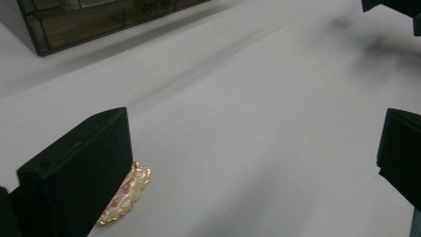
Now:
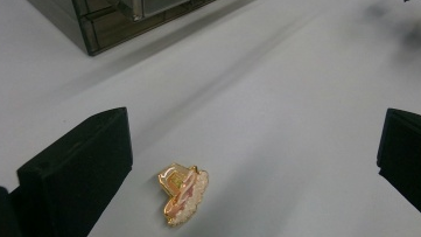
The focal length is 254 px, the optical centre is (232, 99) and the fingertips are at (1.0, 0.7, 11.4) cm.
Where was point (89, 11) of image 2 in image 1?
[36, 8]
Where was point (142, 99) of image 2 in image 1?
[90, 98]
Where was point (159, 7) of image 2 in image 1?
out of view
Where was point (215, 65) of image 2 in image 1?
[172, 68]
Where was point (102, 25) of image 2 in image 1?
[52, 24]
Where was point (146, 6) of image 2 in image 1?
out of view
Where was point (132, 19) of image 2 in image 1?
[67, 8]
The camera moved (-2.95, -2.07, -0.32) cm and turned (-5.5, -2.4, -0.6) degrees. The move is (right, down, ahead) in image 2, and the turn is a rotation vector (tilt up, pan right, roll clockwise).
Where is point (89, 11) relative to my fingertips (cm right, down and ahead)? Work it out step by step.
Same point in image 1: (36, 8)
Lens distortion: small
With the camera's turn undone = (36, 8) rotated by (5.5, 2.4, 0.6) degrees = (46, -19)
Disparity in x = 46 - 89 = -43 px
Pixels from centre = 46 - 232 = -186 px
Depth = (focal length * move right - pixels from centre * move ahead) / disparity = (254 * (-2.95) - (-186) * (-0.32)) / (-43) = (-749.3 - 59.52) / (-43) = -808.82 / (-43) = 18.8 cm
Right of the camera = (x - centre x) * depth / focal length = (89 - 232) * 18.8 / 254 = -10.6 cm
Down from the camera = (y - centre y) * depth / focal length = (11 - 99) * 18.8 / 254 = -6.5 cm
Offset = (right, down, depth) - fingertips = (-10.6, -6.5, 18.8) - (1.0, 0.7, 11.4) = (-11.6, -7.2, 7.4) cm
If I closed now, would that point be between the fingertips? no
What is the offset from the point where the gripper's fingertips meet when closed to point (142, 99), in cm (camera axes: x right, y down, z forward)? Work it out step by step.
Same point in image 1: (90, 98)
Lens distortion: small
With the camera's turn undone = (90, 98) rotated by (5.5, 2.4, 0.6) degrees = (103, 72)
Disparity in x = 103 - 142 = -39 px
Pixels from centre = 103 - 232 = -129 px
Depth = (focal length * move right - pixels from centre * move ahead) / disparity = (254 * (-2.95) - (-129) * (-0.32)) / (-39) = (-749.3 - 41.28) / (-39) = -790.58 / (-39) = 20.3 cm
Right of the camera = (x - centre x) * depth / focal length = (142 - 232) * 20.3 / 254 = -7.2 cm
Down from the camera = (y - centre y) * depth / focal length = (99 - 99) * 20.3 / 254 = 0.0 cm
Offset = (right, down, depth) - fingertips = (-7.2, 0.0, 20.3) - (1.0, 0.7, 11.4) = (-8.2, -0.7, 8.9) cm
If I closed now, would that point be between the fingertips? no
